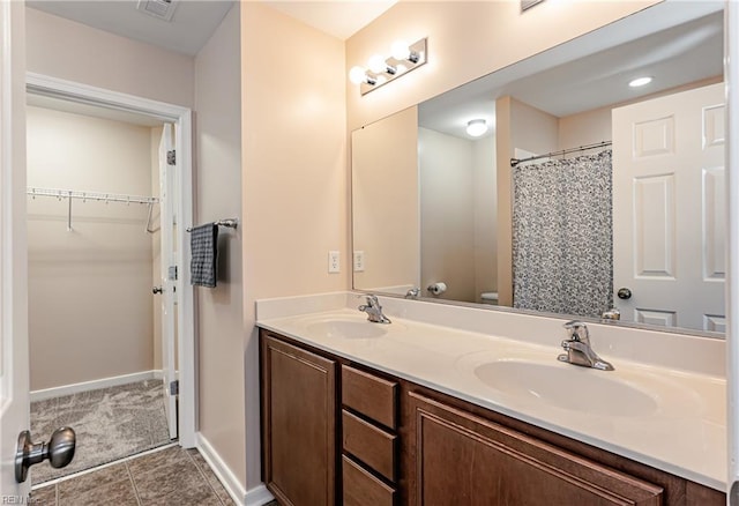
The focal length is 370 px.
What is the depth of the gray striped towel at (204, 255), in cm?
190.1
